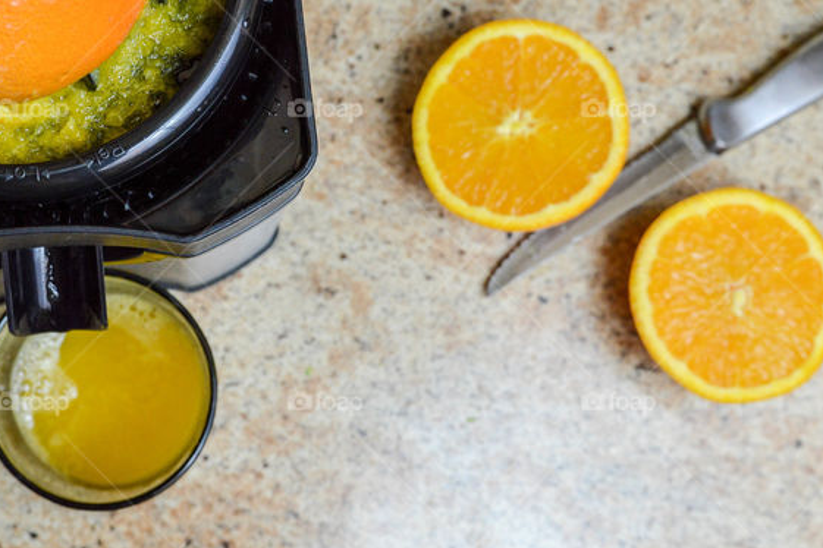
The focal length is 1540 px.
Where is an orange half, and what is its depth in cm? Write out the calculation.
Location: (735, 295)
Edge pixels: (665, 211), (806, 378)
Apparent size = √((806 - 665)² + (378 - 211)²) = 219 px
True size ≈ 7.5 cm
Distance from the camera = focal length × true size / apparent size = 1540 × 7.5 / 219 = 52.7 cm
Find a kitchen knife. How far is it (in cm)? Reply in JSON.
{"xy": [738, 116], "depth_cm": 54.1}
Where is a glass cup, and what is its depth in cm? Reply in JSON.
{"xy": [37, 463], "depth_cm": 49.7}
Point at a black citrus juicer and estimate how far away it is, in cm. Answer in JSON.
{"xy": [35, 208], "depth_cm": 40.5}
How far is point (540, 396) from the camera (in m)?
0.544
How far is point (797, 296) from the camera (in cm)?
52.7
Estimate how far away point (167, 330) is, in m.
0.505
